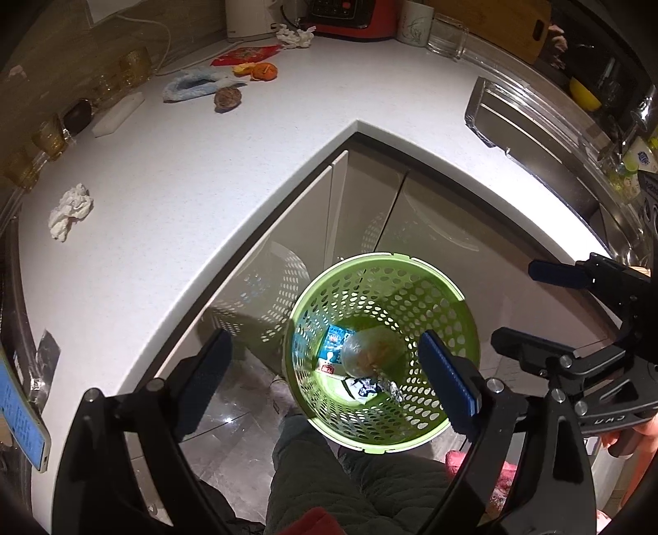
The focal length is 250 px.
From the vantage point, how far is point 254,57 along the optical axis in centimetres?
33.1

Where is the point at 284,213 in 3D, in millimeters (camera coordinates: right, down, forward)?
(-40, -55, 254)

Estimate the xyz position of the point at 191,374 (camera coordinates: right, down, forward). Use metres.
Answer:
(-0.046, 0.038, 0.075)

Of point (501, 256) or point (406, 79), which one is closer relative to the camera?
point (501, 256)

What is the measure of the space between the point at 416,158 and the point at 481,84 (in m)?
0.406

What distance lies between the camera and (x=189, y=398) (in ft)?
0.229

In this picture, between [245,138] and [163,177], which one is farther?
[245,138]

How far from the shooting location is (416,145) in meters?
0.230

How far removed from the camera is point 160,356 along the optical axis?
170 mm

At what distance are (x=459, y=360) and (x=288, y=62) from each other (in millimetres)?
476

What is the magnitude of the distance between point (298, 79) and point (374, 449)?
498 mm

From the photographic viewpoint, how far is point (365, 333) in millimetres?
514

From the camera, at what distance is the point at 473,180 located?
219mm

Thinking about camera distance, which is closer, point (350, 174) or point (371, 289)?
point (350, 174)

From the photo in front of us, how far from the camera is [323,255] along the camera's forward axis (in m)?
0.485

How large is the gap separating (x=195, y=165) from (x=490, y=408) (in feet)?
0.890

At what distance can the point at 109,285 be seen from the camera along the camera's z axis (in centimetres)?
15.3

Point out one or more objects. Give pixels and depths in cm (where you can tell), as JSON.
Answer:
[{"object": "clear plastic bag", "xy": [367, 351]}, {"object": "brown ball", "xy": [226, 98], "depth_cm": 23.2}, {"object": "white counter", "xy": [164, 197], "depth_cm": 19.0}, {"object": "red wrapper", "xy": [244, 56], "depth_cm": 33.4}, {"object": "blue cloth", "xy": [193, 84], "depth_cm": 27.9}, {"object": "kettle", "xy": [246, 18]}]
